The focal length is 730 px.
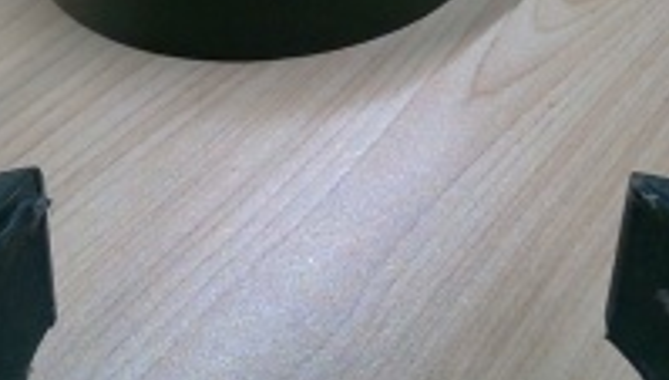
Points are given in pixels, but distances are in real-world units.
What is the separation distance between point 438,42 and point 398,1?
0.59 inches

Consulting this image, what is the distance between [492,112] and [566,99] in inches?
0.73

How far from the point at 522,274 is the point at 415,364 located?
30 mm

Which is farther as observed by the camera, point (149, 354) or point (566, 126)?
point (566, 126)

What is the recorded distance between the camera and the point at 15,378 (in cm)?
8.4

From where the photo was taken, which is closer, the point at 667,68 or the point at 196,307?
the point at 196,307

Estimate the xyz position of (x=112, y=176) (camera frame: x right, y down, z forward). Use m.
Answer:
(-0.052, -0.003, 0.166)

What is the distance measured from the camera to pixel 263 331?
14.2cm

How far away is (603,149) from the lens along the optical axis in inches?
6.73

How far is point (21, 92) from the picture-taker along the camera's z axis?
184 mm

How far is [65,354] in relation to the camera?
0.138m

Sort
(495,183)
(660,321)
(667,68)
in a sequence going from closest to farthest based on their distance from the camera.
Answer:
(660,321)
(495,183)
(667,68)

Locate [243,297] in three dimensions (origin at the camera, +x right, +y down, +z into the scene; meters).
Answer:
(-0.019, 0.022, 0.147)

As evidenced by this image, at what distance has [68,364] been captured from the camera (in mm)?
137

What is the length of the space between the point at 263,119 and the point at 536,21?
78 mm

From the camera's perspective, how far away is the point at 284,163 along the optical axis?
169 mm

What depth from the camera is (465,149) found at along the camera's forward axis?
0.171 m

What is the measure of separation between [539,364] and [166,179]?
0.088 metres

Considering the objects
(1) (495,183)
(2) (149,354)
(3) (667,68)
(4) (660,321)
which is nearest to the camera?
(4) (660,321)

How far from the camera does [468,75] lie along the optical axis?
0.611 feet

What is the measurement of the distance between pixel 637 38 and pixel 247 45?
0.100 m

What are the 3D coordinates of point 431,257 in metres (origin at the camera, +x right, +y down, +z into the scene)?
(0.019, 0.014, 0.153)

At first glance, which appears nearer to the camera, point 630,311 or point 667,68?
point 630,311
